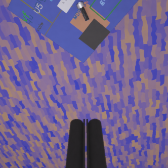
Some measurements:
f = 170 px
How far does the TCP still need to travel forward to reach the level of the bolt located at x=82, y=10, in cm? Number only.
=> 22.9
